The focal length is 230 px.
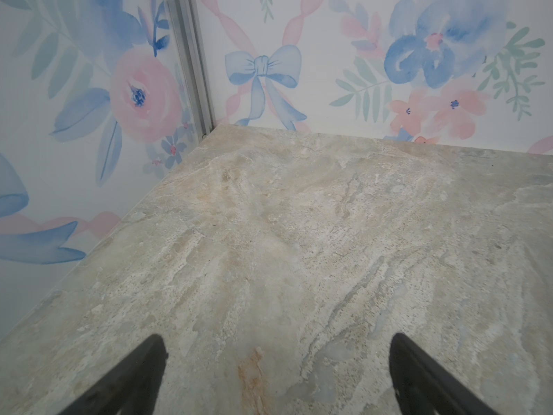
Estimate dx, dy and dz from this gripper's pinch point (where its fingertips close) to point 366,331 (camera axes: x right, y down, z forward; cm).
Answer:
(7.1, 4.0, 8.9)

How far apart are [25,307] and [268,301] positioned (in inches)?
10.40

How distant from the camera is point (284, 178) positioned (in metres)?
0.339

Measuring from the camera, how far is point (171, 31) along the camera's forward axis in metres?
0.395

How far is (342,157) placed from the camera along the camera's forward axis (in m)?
0.378

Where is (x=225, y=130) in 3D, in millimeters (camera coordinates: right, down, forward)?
(-100, -142, 462)

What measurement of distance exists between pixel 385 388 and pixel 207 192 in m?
0.270

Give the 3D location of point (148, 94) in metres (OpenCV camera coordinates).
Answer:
(-0.201, -0.165, 0.370)

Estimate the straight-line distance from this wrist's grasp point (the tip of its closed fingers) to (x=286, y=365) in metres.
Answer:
0.092

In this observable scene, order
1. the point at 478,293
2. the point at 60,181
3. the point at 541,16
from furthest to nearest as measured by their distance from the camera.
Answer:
the point at 541,16
the point at 60,181
the point at 478,293

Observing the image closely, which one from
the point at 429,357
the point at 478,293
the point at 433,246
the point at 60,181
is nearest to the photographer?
the point at 429,357

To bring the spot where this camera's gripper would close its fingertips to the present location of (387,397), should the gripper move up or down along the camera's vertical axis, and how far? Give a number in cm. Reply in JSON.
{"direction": "down", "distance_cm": 6.5}

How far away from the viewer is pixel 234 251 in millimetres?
245

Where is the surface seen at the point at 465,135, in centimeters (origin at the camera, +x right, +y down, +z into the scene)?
(33.0, -11.7, 40.4)

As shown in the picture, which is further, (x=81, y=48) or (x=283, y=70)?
(x=283, y=70)

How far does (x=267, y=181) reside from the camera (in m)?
0.336

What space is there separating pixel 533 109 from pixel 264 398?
530mm

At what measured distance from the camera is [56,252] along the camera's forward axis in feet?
0.890

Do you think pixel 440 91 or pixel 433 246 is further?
pixel 440 91

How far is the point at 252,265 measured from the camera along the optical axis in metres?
0.231

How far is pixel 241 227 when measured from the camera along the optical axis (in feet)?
0.886

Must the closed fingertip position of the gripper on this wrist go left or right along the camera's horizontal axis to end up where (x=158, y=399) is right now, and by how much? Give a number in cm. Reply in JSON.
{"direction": "left", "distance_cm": 8.0}

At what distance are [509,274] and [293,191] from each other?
0.770ft

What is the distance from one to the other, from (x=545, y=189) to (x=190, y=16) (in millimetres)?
577

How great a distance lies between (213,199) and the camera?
30.8 centimetres

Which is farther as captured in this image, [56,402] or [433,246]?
[433,246]

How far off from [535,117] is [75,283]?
65.1cm
